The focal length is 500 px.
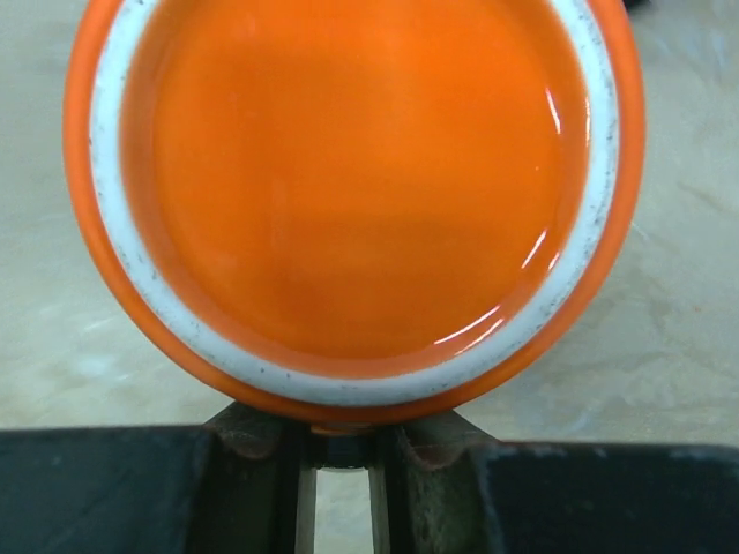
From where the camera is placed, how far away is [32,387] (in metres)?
0.189

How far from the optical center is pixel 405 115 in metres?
0.074

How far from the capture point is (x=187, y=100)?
0.229 feet

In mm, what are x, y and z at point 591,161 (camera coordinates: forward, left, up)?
(71, -31, 16)

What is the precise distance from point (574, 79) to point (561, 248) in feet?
0.077

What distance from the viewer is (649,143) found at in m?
0.188

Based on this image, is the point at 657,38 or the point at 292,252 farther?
the point at 657,38

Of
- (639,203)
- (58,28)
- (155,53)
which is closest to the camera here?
(155,53)

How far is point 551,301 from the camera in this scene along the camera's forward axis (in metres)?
0.074

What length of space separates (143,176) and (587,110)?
0.203 feet

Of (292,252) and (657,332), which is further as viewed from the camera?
(657,332)

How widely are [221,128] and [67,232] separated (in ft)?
0.464

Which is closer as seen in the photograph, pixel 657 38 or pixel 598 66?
pixel 598 66

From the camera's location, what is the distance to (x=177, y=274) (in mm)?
70

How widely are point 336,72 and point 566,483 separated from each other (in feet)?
0.199

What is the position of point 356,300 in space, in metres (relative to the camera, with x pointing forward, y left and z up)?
(0.077, 0.002, -0.004)

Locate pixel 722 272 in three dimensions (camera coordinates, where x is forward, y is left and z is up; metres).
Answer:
(0.198, -0.136, 0.001)

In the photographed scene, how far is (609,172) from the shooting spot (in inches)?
2.81

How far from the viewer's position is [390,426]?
77 millimetres

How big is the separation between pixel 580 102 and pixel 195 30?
0.054 metres

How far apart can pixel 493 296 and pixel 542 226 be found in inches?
0.50

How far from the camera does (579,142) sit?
2.83 inches

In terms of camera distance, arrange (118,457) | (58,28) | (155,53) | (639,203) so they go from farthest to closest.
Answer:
1. (639,203)
2. (58,28)
3. (155,53)
4. (118,457)
